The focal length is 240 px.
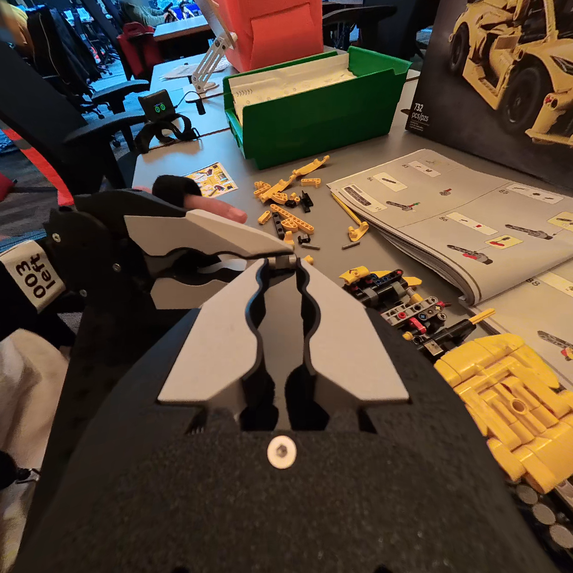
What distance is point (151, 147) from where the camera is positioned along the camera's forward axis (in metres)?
0.578

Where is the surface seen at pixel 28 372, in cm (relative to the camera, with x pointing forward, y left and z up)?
(23.2, 24.9, -8.3)

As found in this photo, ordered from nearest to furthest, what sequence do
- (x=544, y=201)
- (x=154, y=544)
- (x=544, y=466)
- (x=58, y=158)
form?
(x=154, y=544)
(x=544, y=466)
(x=544, y=201)
(x=58, y=158)

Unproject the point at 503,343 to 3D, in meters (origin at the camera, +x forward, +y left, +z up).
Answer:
(0.139, -0.126, -0.033)

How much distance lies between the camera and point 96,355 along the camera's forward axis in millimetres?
221

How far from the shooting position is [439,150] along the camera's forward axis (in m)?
0.403

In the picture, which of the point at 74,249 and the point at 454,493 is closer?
the point at 454,493

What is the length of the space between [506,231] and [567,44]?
0.211 meters

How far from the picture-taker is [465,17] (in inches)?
12.56

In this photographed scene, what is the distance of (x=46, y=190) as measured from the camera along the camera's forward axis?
86.15 inches

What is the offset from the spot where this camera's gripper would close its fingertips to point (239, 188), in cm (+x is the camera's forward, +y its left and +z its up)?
(25.8, 7.9, 15.2)

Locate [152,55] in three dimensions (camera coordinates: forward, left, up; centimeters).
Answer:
(218.5, 122.2, 209.5)

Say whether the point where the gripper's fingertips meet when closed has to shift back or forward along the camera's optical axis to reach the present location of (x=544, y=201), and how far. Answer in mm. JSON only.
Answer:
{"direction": "forward", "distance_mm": 122}

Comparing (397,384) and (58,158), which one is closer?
(397,384)

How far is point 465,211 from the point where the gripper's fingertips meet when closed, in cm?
27.1

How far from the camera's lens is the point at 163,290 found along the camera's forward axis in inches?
6.38

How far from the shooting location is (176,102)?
780mm

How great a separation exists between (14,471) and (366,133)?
0.601 meters

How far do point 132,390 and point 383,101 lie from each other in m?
0.528

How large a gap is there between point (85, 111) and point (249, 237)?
3.497 metres

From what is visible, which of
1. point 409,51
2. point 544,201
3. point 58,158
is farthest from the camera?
point 409,51

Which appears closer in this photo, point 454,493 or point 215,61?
point 454,493

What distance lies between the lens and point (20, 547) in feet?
0.481

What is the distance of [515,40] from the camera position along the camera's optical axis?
0.288 m

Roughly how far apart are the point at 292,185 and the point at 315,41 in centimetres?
73.4

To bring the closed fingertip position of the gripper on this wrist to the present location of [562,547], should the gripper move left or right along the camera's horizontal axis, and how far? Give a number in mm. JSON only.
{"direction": "right", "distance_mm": 128}

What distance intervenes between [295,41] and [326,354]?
3.394ft
